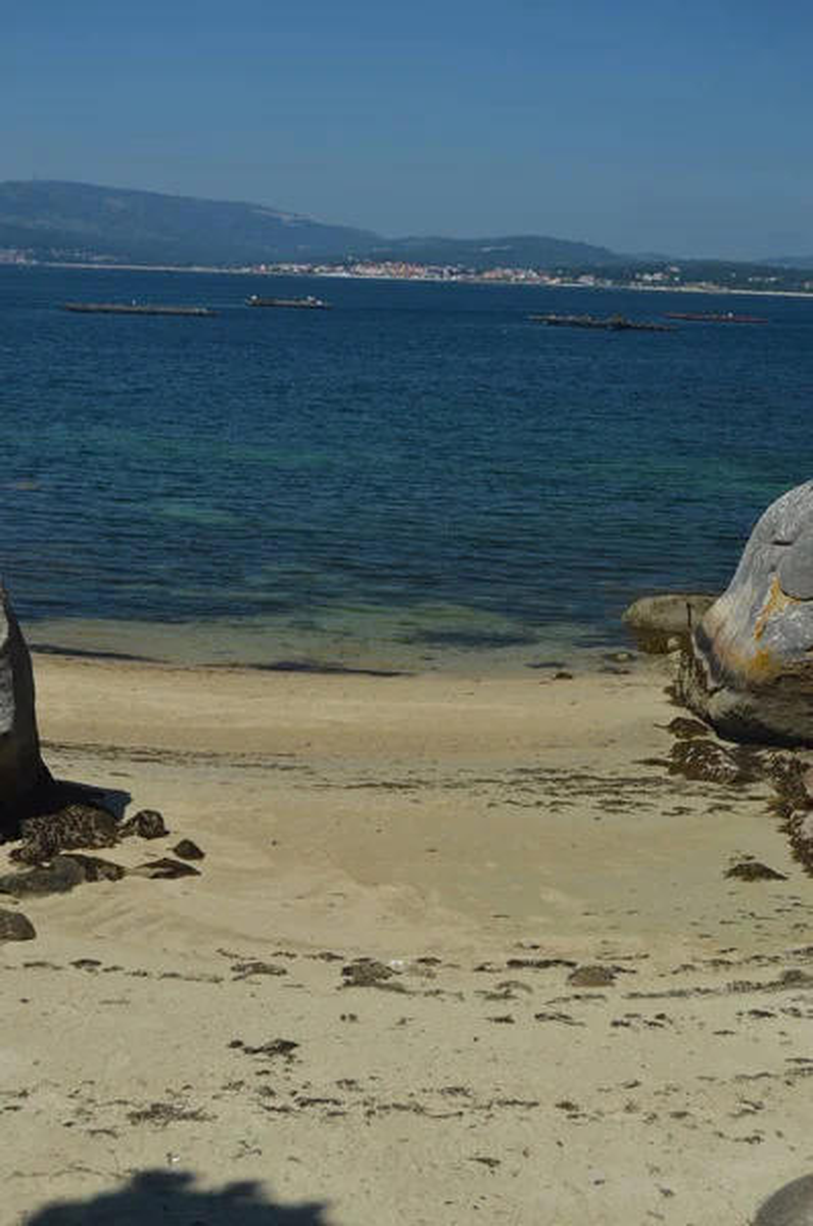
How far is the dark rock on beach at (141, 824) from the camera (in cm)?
1351.6
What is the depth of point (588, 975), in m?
10.508
